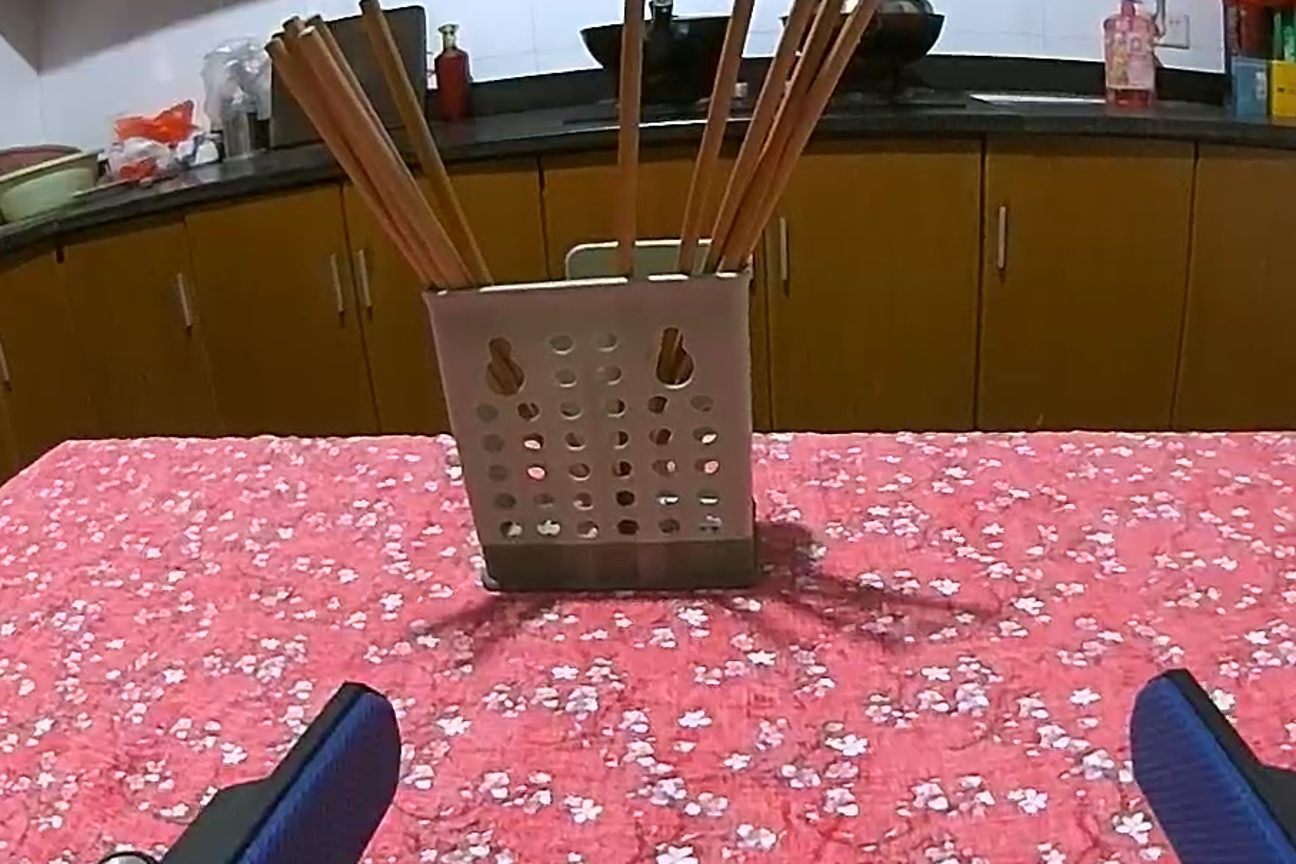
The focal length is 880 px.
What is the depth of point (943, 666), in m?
0.333
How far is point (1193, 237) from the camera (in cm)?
147.4
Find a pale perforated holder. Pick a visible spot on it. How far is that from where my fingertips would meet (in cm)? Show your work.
Where the fingertips would meet: at (775, 674), depth ≈ 12.9 cm
Pale perforated holder: at (597, 403), depth ≈ 35.4 cm
Forward = object depth − fingertip depth = 35.4 − 12.9 = 22.5 cm
Right of the fingertips ≈ -7.0 cm
Down from the fingertips ≈ -4.8 cm
Total distance = √(forward² + right² + down²) = √(22.5² + (-7.0)² + (-4.8)²) = 24.0 cm
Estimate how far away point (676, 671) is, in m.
0.335
